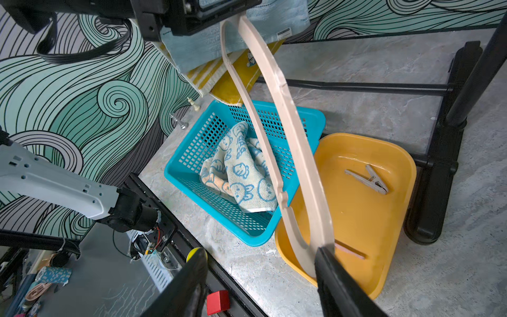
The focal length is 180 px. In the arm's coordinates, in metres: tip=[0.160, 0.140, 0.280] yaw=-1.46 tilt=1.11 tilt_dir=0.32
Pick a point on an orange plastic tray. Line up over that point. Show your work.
Orange plastic tray: at (356, 219)
Where the gripper would land: (322, 279)
Error right in the picture ≈ 0.078 m
Error up in the picture ≈ 0.087 m
Picture right, in the arm's axes = (cos(yaw), sin(yaw)) = (cos(-1.46), sin(-1.46)) = (0.111, -0.994)
Picture up, in the arm's axes = (-sin(yaw), cos(yaw)) = (0.994, 0.111)
Move = error right · picture right + error up · picture up = 0.078 · (0.111, -0.994) + 0.087 · (0.994, 0.111) = (0.095, -0.068) m
Goal = tip + move = (0.160, 0.140) + (0.095, -0.068) = (0.255, 0.072) m
Distance to move = √(0.095² + (-0.068)²) = 0.117 m
Lined up before the move (within 0.02 m)? 0.117 ≥ 0.02, so no
